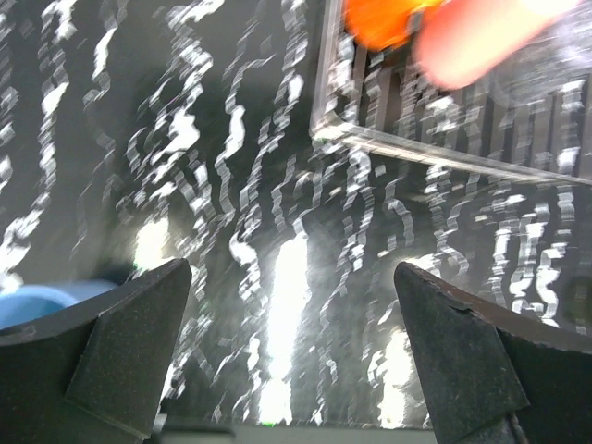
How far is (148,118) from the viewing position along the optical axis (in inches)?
14.38

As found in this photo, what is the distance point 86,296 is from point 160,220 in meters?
0.12

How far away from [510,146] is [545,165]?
0.06 metres

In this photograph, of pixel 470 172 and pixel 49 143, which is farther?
pixel 470 172

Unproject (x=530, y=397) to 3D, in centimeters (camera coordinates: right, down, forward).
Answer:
(4.3, 3.2, 6.6)

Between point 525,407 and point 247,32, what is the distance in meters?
0.41

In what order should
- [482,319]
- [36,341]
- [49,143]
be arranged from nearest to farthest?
1. [36,341]
2. [482,319]
3. [49,143]

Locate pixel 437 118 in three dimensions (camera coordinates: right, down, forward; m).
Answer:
(0.167, -0.127, 0.429)

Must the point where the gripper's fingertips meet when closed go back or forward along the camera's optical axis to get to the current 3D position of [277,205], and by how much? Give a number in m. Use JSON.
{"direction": "forward", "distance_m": 0.241}

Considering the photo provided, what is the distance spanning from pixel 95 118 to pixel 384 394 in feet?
1.40

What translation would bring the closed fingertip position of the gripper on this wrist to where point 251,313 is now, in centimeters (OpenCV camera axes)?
(-4.7, 7.4, 23.3)

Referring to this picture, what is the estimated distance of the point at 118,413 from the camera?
0.09 metres

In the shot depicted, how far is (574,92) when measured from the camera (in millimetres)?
469

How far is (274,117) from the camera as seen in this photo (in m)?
0.39

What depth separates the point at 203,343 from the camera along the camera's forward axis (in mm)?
372

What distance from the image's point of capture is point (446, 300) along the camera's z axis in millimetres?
102

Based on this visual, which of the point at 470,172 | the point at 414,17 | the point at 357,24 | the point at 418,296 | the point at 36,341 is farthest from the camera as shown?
the point at 470,172

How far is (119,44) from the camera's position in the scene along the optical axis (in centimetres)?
36.1

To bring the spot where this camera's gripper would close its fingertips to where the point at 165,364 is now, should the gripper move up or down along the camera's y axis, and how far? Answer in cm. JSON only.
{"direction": "down", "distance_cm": 2.9}

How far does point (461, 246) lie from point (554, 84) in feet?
0.65

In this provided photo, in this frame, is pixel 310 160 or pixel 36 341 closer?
pixel 36 341

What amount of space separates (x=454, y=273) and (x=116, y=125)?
40.9 cm

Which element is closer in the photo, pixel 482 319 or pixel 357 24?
pixel 482 319

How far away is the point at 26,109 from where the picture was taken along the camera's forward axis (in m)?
0.34

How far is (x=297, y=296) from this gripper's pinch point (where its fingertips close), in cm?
25.0

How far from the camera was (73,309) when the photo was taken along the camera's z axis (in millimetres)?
91

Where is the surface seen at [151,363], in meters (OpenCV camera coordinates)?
(-0.045, 0.043, 0.111)
